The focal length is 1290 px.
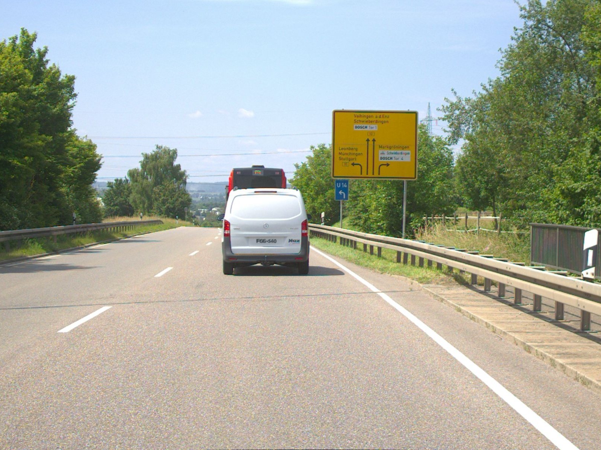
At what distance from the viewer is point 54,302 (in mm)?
20107

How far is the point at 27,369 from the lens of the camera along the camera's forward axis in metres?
11.8

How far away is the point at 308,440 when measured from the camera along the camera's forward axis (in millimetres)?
8348

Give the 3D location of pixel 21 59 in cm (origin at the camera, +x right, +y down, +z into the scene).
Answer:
(-1141, -676, 5262)

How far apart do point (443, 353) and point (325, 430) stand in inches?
182

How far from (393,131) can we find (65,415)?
47.9 meters

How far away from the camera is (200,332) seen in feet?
49.9

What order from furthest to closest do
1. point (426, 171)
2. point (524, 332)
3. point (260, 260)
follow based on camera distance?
1. point (426, 171)
2. point (260, 260)
3. point (524, 332)

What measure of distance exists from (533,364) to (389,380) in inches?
73.2

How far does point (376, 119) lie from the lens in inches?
2222

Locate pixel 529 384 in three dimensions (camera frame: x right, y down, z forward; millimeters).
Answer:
(1945, 1346, 10945)

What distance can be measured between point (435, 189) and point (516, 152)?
30.3m

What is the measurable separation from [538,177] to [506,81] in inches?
151

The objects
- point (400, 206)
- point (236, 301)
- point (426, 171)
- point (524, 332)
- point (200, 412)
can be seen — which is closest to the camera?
point (200, 412)

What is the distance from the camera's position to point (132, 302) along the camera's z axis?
20.0 metres

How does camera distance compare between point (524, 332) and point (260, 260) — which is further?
point (260, 260)

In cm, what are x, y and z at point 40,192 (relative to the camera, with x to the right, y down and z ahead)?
(-1209, -148, 5981)

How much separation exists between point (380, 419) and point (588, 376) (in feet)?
8.53

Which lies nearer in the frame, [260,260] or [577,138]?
[260,260]

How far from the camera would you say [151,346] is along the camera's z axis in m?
13.7

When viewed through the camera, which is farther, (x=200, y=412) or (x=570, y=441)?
(x=200, y=412)

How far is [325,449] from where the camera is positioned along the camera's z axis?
7.98m

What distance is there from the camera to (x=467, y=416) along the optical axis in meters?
9.37
